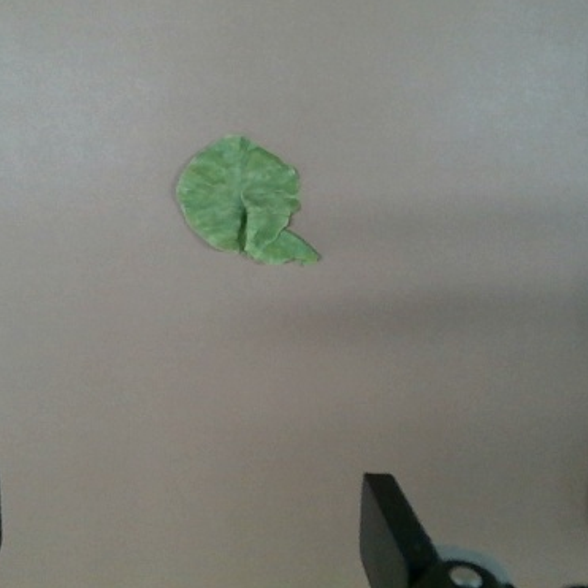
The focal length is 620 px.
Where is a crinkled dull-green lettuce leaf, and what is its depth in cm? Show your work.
Pixel: (238, 192)
Edges: (225, 136), (256, 259)
Size in pixels = sqrt((256 - 225)^2 + (259 - 136)^2) = 127 px
Physical size ≈ 12.0 cm
Depth = focal length * physical size / size in pixels = 620 * 12.0 / 127 = 58.6 cm
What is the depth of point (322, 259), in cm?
60.1
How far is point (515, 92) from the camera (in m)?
0.57
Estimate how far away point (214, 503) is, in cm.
64.6
